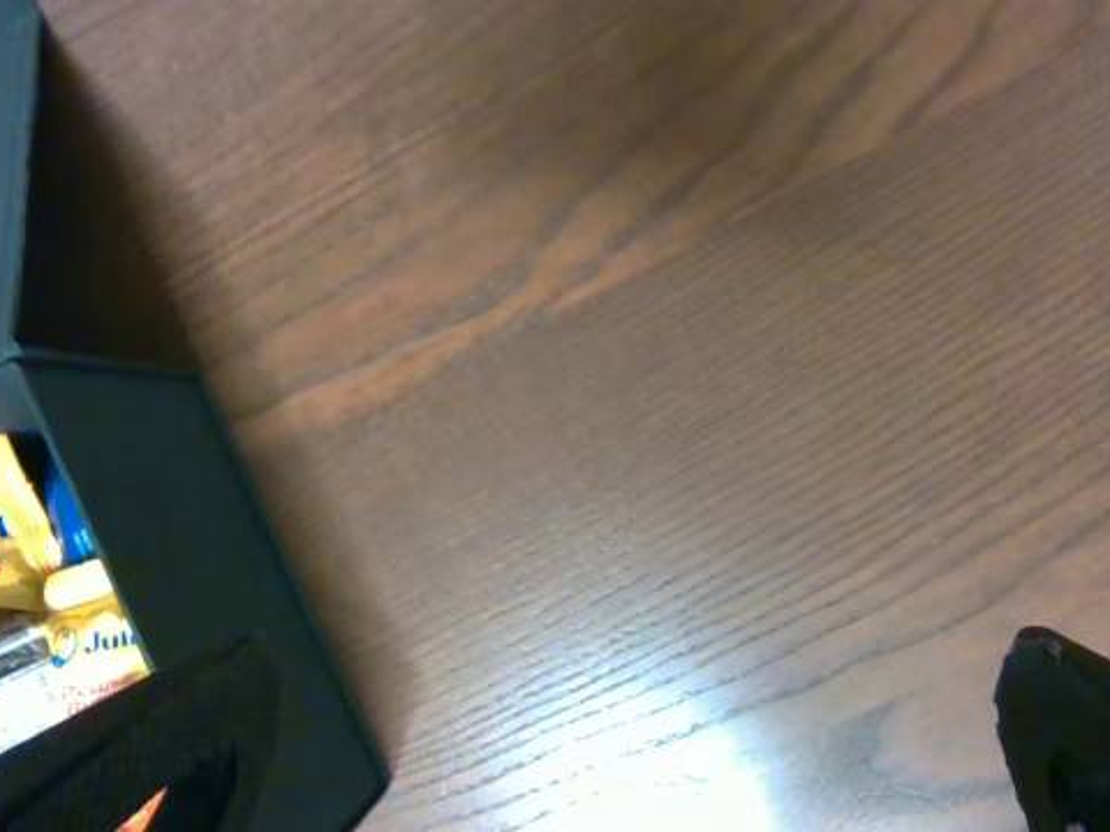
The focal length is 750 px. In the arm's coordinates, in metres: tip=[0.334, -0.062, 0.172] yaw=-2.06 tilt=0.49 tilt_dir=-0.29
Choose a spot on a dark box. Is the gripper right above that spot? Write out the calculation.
Dark box: at (123, 417)
Spot straight below the gripper: (683, 532)
Gap right in the image ≈ -0.185 m
Gap up in the image ≈ 0.040 m
Image right, in the arm's axes = (cos(yaw), sin(yaw)) = (cos(-2.06), sin(-2.06)) = (-0.470, -0.883)
Image up, in the arm's axes = (-sin(yaw), cos(yaw)) = (0.883, -0.470)
Move = gap right · image right + gap up · image up = -0.185 · (-0.470, -0.883) + 0.040 · (0.883, -0.470) = (0.122, 0.145) m
New position = tip + move = (0.334, -0.062) + (0.122, 0.145) = (0.456, 0.083) m
Distance to move = √(0.122² + 0.145²) = 0.189 m
Lined up (within 0.02 m)? 0.189 ≥ 0.02, so no
